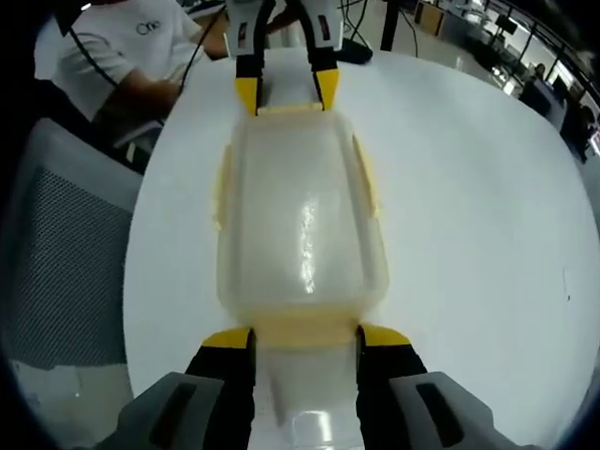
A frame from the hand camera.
pixel (x=249, y=283)-pixel (x=308, y=120) closer to camera:
Pixel (x=249, y=283)
pixel (x=264, y=70)-pixel (x=410, y=131) closer to camera:
Pixel (x=410, y=131)
pixel (x=152, y=241)-pixel (x=302, y=116) closer to camera:
Pixel (x=152, y=241)
measured depth of pixel (x=423, y=78):
248 millimetres
